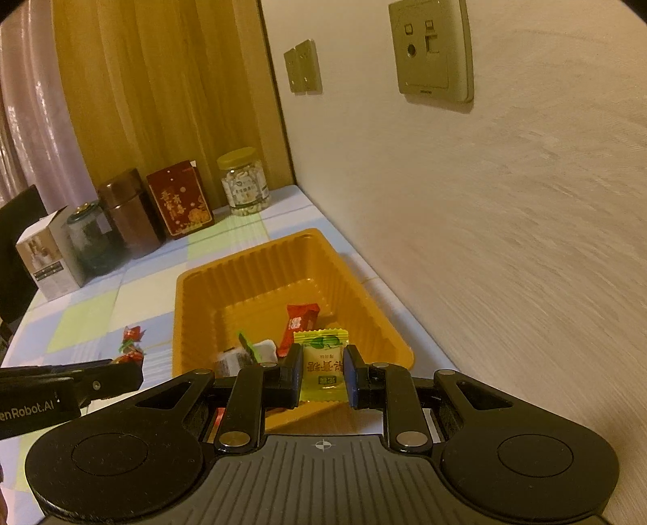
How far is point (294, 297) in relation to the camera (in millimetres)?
418

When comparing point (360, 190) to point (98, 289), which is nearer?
point (360, 190)

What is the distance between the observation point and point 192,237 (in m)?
0.632

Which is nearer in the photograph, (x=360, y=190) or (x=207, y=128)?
(x=360, y=190)

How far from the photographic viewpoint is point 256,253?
41.1 centimetres

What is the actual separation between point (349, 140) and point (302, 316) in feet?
0.759

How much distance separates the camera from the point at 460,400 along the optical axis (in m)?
0.069

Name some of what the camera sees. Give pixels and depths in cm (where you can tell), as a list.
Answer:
- orange plastic tray (190,291): 38.7 cm
- white carton (47,255)
- yellow-green candy packet (324,364): 13.0 cm

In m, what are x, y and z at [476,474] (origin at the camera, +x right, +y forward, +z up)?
(0.029, 0.043, -0.037)

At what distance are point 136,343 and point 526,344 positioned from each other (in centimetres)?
48.1

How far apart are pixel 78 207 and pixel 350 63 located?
66.0cm

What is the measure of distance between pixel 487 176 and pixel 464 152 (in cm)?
2.6

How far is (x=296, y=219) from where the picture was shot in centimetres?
60.2

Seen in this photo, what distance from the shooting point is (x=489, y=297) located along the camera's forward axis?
21.1cm

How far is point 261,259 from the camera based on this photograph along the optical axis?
41.6 centimetres

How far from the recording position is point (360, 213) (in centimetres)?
42.1

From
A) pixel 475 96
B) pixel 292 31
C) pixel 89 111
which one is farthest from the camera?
pixel 89 111

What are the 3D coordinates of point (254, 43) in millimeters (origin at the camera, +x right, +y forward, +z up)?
(-154, 525, 545)
